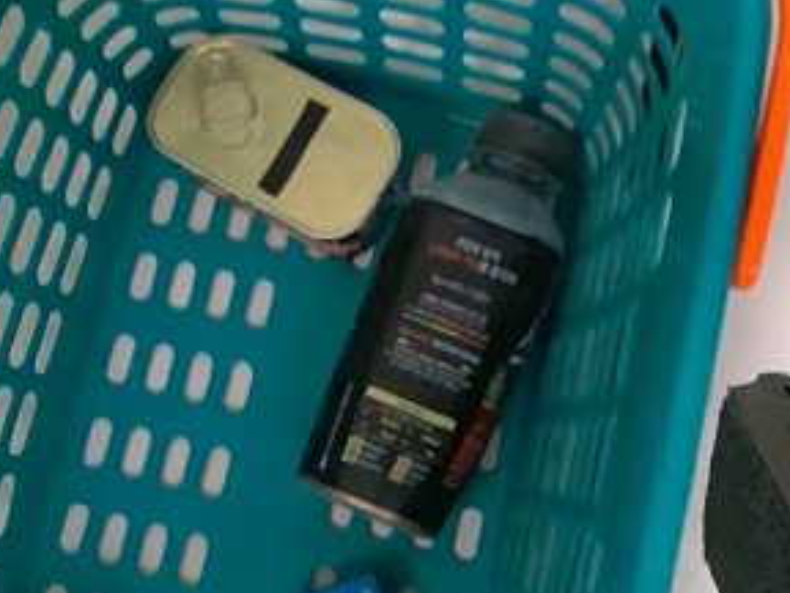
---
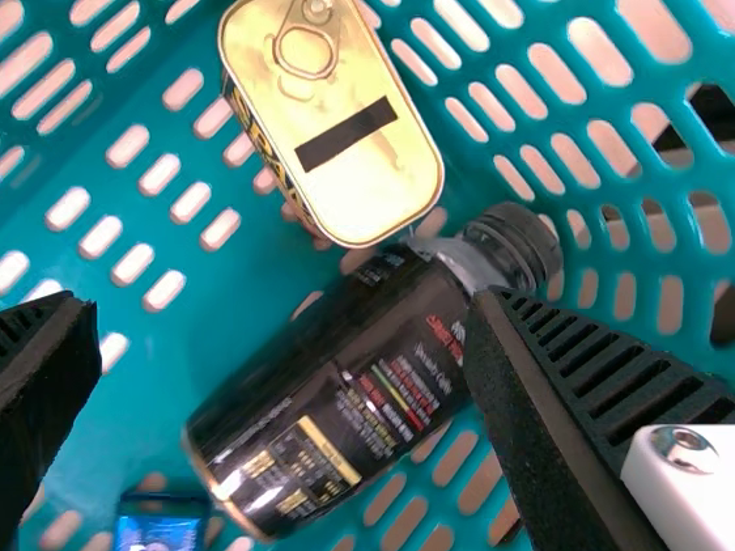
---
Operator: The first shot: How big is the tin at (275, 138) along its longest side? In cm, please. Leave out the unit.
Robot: 10.2
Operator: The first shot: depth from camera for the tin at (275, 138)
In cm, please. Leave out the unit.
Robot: 42.9
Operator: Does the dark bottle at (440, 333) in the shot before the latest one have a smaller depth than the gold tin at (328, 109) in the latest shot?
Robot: No
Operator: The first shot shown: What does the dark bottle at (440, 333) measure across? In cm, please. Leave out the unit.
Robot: 6.3
